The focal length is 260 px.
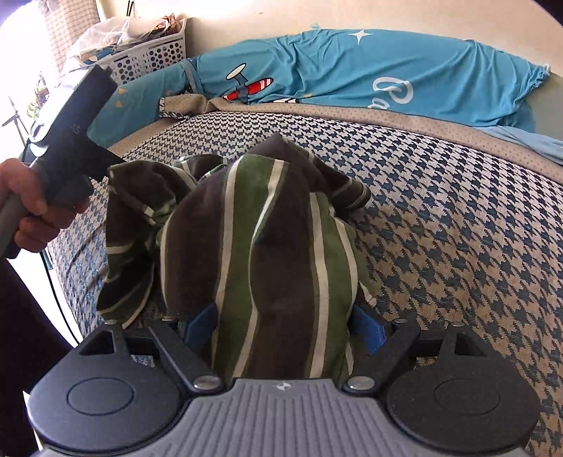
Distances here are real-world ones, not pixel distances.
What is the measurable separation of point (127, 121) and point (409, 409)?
746 mm

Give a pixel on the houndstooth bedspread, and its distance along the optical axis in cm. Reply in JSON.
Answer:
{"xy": [457, 228], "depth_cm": 21.5}

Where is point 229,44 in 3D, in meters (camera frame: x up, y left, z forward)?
(0.605, 0.163, 0.610)

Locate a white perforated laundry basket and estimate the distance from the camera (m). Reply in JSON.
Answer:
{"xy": [155, 56], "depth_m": 0.594}

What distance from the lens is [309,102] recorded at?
0.47m

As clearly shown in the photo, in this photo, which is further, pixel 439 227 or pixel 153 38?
pixel 153 38

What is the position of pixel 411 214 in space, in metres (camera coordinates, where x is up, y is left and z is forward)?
(0.030, -0.129, 0.242)

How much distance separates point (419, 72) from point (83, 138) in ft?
1.54

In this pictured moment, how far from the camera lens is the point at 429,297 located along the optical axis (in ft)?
0.59

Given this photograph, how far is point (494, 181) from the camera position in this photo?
0.795ft

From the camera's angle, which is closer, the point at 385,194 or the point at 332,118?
the point at 385,194

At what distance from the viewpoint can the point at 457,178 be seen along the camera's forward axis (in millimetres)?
259

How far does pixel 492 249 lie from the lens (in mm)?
191

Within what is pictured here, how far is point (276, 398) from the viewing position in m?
0.05

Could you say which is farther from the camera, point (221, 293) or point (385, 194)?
point (385, 194)

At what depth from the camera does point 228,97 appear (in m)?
0.60

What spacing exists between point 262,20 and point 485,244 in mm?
711

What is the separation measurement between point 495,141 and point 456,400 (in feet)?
1.36

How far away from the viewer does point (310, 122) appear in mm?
436
